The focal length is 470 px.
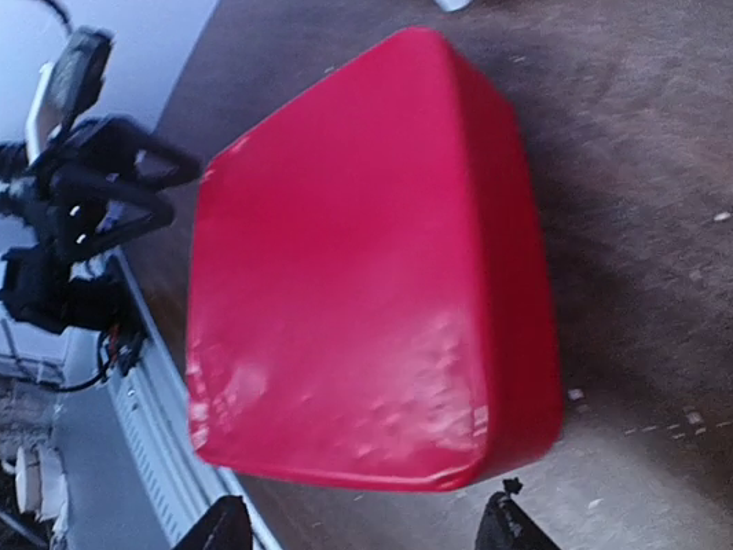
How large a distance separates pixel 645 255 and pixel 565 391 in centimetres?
6.3

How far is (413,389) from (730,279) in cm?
12.4

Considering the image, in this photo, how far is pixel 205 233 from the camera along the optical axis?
25.9 cm

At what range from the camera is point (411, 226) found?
0.514ft

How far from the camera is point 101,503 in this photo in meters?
0.486

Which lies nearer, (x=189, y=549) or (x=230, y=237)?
(x=189, y=549)

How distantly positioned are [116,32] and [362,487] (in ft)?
2.181

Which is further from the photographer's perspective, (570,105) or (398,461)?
(570,105)

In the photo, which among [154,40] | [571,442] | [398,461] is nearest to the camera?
[398,461]

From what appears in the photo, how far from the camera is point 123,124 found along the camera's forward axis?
0.295m

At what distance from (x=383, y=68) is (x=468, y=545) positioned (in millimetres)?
211

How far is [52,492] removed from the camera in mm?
581

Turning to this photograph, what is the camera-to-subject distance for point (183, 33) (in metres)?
0.584

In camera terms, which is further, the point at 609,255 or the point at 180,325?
the point at 180,325

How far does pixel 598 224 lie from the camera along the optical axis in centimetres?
17.6

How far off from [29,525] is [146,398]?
3567 mm

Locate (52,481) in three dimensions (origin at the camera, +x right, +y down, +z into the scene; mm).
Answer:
(-509, 341, 590)

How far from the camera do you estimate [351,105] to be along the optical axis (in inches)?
7.55

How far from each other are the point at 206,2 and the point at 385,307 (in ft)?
2.089

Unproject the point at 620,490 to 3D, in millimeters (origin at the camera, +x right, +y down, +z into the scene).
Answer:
(97, 82, 147)

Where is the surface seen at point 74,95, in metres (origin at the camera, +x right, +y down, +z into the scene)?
(-0.179, -0.110, 0.233)

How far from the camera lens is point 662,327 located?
0.495 feet

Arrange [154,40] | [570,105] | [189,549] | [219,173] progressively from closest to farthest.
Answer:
[189,549]
[570,105]
[219,173]
[154,40]
